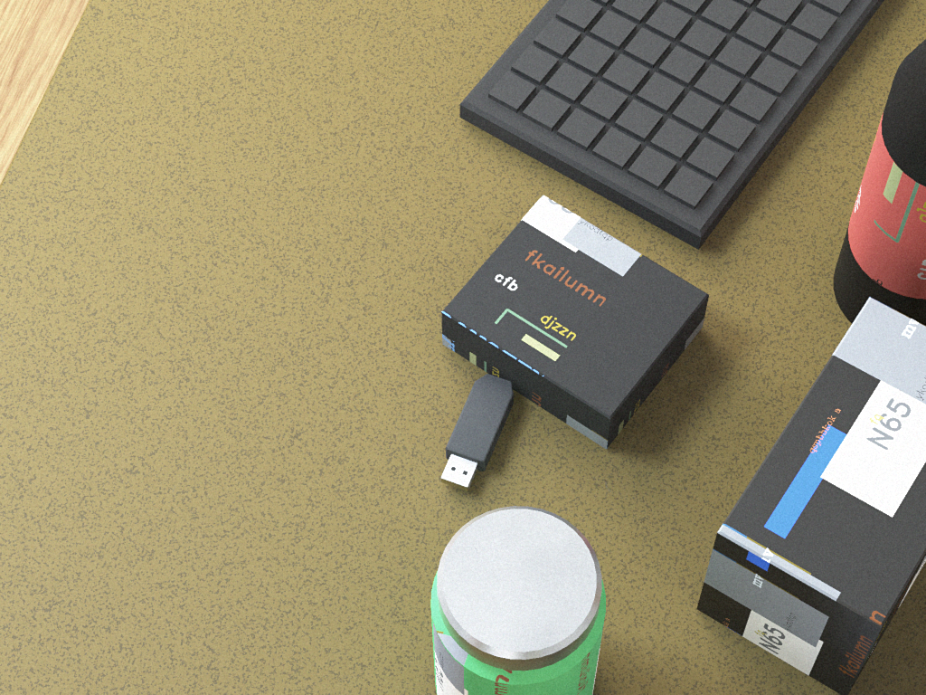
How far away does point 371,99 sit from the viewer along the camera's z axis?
0.887 m

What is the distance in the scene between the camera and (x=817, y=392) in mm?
721

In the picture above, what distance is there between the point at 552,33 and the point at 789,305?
174 mm

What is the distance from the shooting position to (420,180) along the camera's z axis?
2.835ft

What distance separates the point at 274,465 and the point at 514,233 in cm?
14.4

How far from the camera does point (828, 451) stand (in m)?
0.709

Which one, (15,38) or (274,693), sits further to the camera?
(15,38)

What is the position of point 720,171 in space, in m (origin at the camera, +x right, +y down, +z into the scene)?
(0.115, -0.079, 0.845)

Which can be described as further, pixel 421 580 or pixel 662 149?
pixel 662 149

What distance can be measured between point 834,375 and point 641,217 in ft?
0.513

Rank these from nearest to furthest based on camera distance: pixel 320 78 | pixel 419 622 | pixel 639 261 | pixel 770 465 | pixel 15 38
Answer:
pixel 770 465 → pixel 419 622 → pixel 639 261 → pixel 320 78 → pixel 15 38

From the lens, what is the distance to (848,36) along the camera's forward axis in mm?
888

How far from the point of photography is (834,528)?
693 mm

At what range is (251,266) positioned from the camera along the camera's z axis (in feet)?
2.761

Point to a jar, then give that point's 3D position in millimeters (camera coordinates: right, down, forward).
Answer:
(517, 607), at (19, 89, 646)

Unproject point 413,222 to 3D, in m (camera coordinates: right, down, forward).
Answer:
(-0.022, -0.057, 0.853)

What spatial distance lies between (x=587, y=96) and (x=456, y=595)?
0.992 feet

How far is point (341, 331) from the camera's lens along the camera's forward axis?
2.705ft
